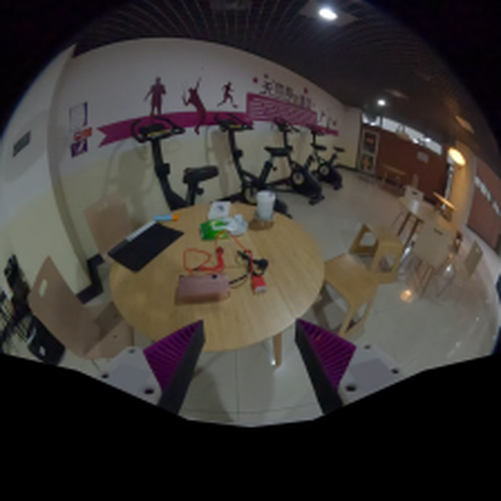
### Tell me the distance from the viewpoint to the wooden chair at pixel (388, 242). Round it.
150 cm

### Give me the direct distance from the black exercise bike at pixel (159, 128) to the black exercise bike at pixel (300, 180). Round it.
277 cm

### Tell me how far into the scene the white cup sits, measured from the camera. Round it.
88 cm

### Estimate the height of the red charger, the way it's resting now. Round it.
2 cm

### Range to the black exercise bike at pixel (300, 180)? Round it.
352 cm

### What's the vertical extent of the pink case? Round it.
3 cm

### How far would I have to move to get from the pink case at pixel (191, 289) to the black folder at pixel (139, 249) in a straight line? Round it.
38 cm

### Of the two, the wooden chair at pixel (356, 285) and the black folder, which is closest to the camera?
the black folder

